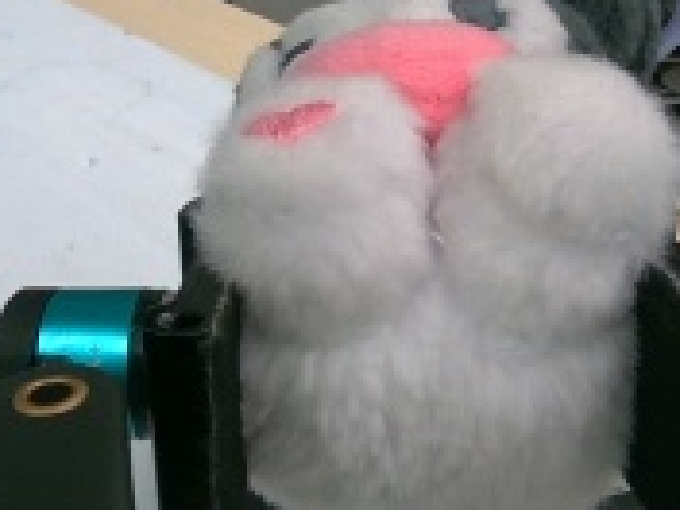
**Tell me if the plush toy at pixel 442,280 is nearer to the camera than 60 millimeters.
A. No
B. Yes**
A.

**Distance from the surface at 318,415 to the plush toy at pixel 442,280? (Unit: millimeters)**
19 millimeters

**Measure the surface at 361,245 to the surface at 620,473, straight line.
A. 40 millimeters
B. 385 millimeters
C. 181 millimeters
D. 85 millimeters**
A.

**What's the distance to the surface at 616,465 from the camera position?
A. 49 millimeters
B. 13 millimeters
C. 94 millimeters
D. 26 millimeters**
C.

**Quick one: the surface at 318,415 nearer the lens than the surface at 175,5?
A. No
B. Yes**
B.

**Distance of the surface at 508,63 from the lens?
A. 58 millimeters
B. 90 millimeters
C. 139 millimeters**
B.

